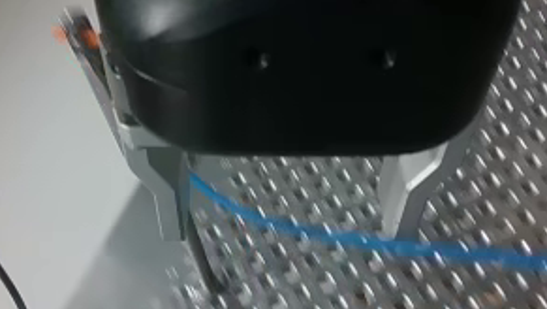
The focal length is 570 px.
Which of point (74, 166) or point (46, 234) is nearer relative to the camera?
point (46, 234)

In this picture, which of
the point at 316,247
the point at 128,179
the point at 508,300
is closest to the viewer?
the point at 508,300

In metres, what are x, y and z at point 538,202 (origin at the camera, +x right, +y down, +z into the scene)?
(0.145, 0.027, 0.320)

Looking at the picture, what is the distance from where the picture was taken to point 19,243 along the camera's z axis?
340 mm

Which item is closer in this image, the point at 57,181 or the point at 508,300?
the point at 508,300

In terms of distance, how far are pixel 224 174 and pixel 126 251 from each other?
0.076 meters

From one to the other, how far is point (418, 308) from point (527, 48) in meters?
0.208

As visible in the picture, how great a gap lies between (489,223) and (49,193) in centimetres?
26.8

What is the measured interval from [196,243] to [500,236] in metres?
0.162

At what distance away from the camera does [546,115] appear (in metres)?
0.361

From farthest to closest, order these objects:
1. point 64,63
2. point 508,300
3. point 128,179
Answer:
point 64,63
point 128,179
point 508,300

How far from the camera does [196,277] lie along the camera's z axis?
30.8 centimetres

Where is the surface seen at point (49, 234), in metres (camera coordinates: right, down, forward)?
(-0.137, 0.049, 0.343)

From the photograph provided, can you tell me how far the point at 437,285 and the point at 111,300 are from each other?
17.3cm

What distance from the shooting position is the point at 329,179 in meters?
0.344

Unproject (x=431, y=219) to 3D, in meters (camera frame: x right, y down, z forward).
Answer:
(0.087, 0.036, 0.319)

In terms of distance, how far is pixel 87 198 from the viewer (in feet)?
1.174

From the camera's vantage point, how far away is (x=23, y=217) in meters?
0.354

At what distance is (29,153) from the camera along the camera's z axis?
392 mm

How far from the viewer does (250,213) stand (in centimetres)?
32.8

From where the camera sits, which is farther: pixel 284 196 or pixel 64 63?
pixel 64 63

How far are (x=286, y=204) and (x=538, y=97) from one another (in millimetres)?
173

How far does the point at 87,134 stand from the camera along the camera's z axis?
0.398 m
